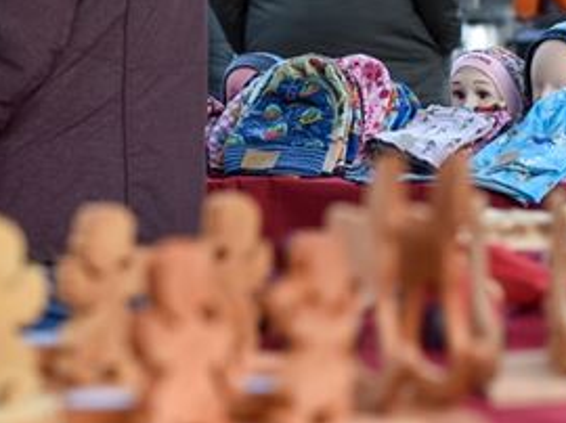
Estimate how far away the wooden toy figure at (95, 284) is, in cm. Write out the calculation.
Endpoints: (102, 202), (92, 385)
Real size: about 13.1 cm
Apparent size = sqrt((102 - 92)^2 + (385 - 202)^2) = 183 px
Focal length: about 1950 px
Distance = focal length * real size / apparent size = 1950 * 13.1 / 183 = 139.6 cm
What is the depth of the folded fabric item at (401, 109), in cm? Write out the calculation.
Endpoints: (402, 83), (391, 131)
Real size: about 11.6 cm
Apparent size = sqrt((402 - 391)^2 + (131 - 83)^2) = 49 px
Distance = focal length * real size / apparent size = 1950 * 11.6 / 49 = 461.6 cm
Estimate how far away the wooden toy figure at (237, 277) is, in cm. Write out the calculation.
Endpoints: (209, 194), (252, 359)
Real size: about 12.9 cm
Apparent size = sqrt((252 - 209)^2 + (359 - 194)^2) = 171 px
Distance = focal length * real size / apparent size = 1950 * 12.9 / 171 = 147.1 cm
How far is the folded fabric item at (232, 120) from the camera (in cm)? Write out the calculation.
Endpoints: (257, 75), (212, 171)
Real size: about 24.9 cm
Apparent size = sqrt((257 - 212)^2 + (171 - 75)^2) = 106 px
Distance = focal length * real size / apparent size = 1950 * 24.9 / 106 = 458.1 cm
